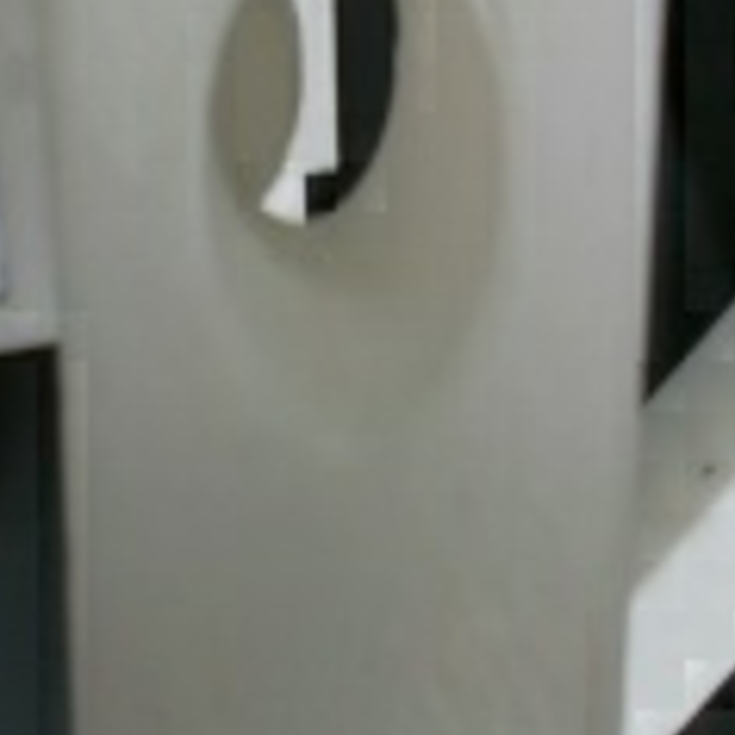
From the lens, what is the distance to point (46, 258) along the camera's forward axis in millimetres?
95

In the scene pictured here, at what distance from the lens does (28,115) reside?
0.092 m

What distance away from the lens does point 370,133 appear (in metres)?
0.198

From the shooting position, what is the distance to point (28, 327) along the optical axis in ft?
0.312

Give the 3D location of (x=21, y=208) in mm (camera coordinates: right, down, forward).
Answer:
(-34, -9, 93)

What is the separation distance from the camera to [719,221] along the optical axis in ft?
0.713

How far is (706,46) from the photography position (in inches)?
8.25

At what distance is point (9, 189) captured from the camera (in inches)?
3.65

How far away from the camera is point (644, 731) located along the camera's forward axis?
201 mm

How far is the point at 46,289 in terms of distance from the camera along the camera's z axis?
0.312 ft

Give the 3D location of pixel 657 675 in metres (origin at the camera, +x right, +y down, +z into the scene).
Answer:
(0.056, 0.034, 0.200)

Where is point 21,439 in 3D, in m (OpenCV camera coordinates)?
(-0.072, 0.008, 0.198)

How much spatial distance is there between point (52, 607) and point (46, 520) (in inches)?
0.45
